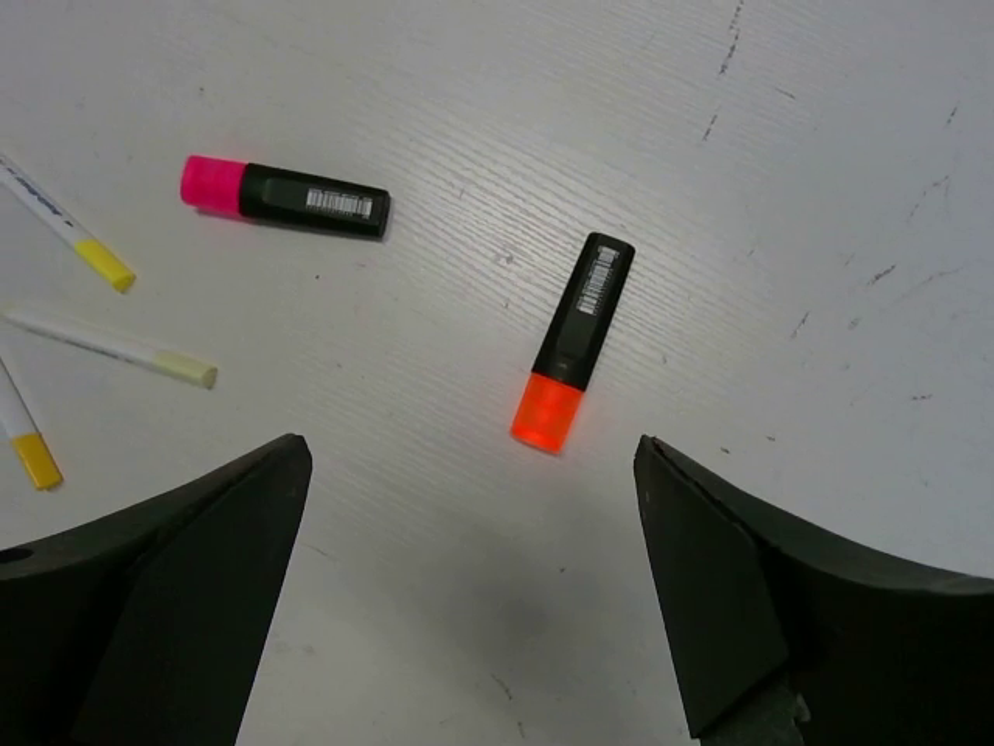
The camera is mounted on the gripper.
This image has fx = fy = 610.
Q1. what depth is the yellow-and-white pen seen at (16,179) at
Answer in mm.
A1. 332

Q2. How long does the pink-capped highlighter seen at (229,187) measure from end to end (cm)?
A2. 10.7

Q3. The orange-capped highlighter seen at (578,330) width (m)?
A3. 0.026

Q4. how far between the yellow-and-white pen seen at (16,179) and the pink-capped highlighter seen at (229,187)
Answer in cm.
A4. 13.5

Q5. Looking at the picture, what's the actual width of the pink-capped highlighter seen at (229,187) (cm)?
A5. 2.6

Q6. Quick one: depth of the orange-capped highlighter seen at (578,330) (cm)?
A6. 28.7

